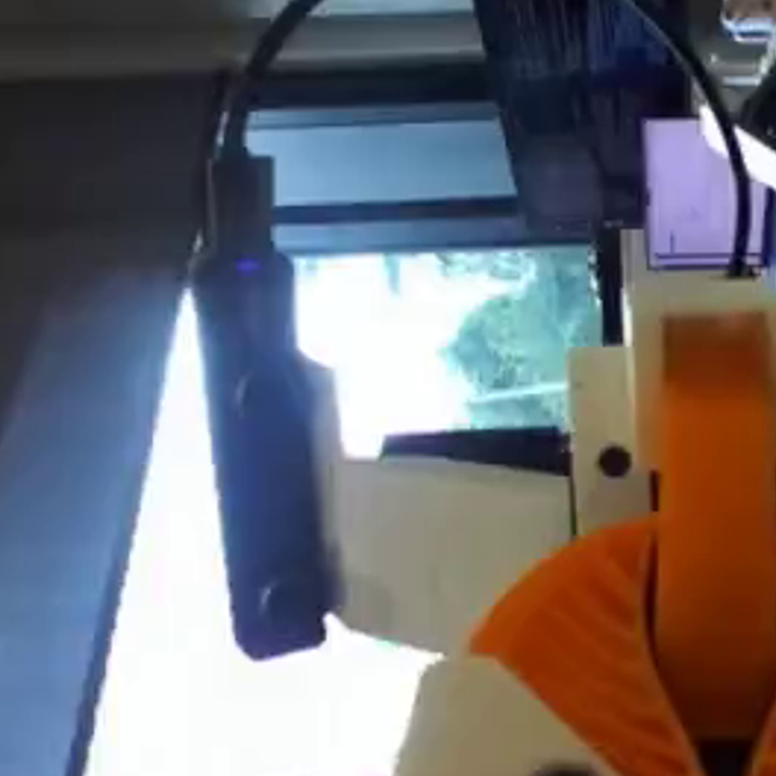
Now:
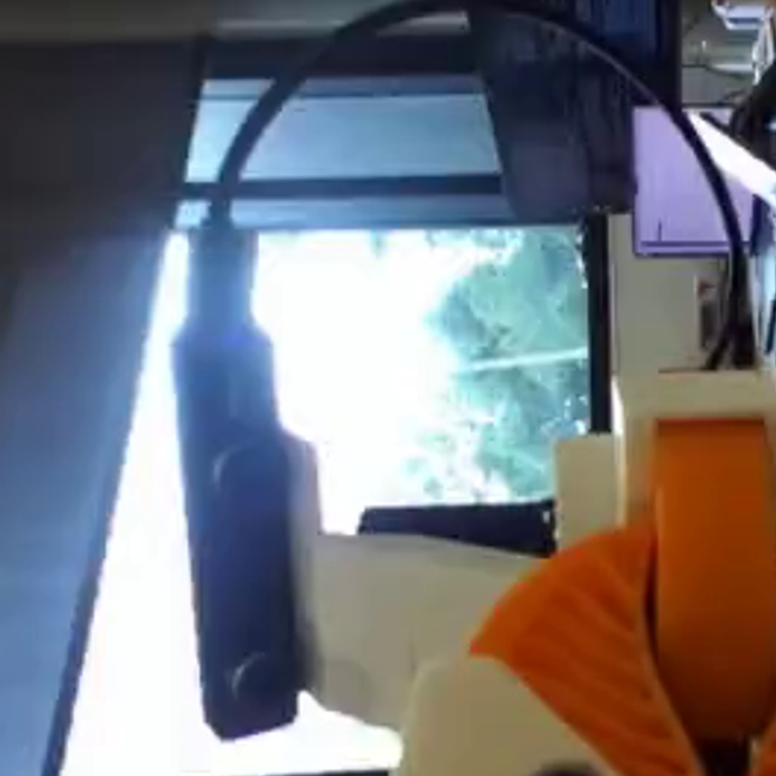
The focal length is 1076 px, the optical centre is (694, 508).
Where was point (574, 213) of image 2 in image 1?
[588, 228]
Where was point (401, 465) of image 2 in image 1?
hidden
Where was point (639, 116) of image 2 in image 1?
[650, 128]
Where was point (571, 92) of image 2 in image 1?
[583, 107]
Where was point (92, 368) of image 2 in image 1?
[114, 392]
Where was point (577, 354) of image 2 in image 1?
hidden
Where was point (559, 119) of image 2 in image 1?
[572, 133]
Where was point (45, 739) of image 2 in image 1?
[66, 757]
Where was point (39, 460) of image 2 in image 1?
[62, 482]
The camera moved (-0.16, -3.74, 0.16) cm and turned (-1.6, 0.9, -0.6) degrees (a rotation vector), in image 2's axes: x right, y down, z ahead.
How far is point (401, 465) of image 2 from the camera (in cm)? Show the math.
In image 1: hidden, so can't triangulate
Depth by eye ≈ 294.0 cm
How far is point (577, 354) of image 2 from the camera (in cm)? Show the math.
In image 1: hidden, so can't triangulate
Depth by eye ≈ 305.5 cm
